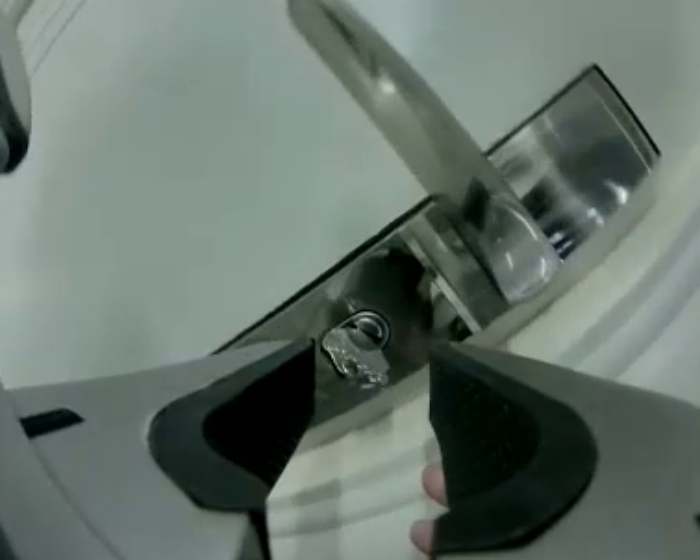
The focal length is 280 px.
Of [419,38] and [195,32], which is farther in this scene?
[195,32]

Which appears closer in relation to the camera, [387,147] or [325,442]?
[387,147]

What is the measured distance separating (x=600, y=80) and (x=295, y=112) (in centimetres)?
18.4

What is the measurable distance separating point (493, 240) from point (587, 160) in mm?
103

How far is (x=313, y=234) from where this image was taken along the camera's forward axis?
0.149m

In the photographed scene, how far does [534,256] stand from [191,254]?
0.181 meters

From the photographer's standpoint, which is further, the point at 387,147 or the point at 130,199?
the point at 130,199

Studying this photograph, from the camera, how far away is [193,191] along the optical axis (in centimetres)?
16.0

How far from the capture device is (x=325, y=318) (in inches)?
5.85

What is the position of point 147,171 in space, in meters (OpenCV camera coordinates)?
(-0.146, -0.068, 0.165)

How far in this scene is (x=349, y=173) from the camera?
14.0 centimetres

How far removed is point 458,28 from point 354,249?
0.143 meters

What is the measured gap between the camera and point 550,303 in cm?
13.0

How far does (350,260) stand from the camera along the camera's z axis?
0.484ft

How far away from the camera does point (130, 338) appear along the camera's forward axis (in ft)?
0.631

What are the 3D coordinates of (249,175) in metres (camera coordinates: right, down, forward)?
(-0.060, -0.059, 0.151)

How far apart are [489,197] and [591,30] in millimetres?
170

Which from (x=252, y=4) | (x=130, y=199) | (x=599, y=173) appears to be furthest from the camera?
(x=130, y=199)

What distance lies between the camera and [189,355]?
181 millimetres

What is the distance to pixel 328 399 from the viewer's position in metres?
0.157

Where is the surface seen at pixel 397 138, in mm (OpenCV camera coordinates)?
(14, -43, 77)

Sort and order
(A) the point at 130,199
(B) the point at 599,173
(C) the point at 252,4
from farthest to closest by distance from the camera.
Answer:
(A) the point at 130,199
(C) the point at 252,4
(B) the point at 599,173

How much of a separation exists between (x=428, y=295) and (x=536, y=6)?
18.9 centimetres
